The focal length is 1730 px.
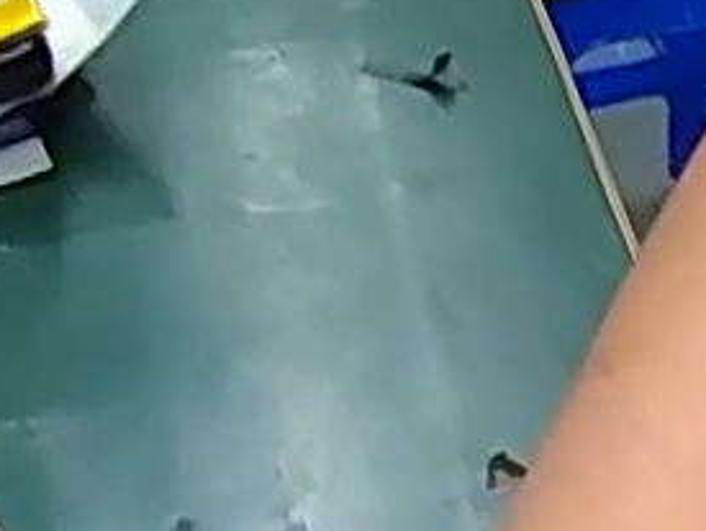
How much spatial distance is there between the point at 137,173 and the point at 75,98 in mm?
32

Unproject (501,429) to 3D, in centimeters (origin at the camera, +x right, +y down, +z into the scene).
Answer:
(3.2, 3.5, 36.8)

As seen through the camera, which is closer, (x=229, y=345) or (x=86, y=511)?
(x=86, y=511)

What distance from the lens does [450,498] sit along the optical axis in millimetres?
356

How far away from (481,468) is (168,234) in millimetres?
107

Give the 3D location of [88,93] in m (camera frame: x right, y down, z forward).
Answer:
(-0.071, -0.047, 0.467)

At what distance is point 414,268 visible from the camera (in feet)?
1.330

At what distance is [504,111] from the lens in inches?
17.53

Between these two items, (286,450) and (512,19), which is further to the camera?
(512,19)

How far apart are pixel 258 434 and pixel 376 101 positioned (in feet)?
0.395

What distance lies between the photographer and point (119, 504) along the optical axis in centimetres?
35.9

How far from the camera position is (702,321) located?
0.286 meters

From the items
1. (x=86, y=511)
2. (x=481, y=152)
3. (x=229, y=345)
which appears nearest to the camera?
(x=86, y=511)

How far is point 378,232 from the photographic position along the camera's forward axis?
16.34 inches

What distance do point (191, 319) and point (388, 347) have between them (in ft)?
0.154

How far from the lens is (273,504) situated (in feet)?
1.171

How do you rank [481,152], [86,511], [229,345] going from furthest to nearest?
[481,152] → [229,345] → [86,511]

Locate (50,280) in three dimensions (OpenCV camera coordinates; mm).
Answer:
(-72, 4, 411)

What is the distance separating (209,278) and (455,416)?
74mm

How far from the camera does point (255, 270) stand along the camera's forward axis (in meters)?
0.412

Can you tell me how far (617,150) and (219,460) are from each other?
3.841ft

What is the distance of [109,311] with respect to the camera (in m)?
0.402
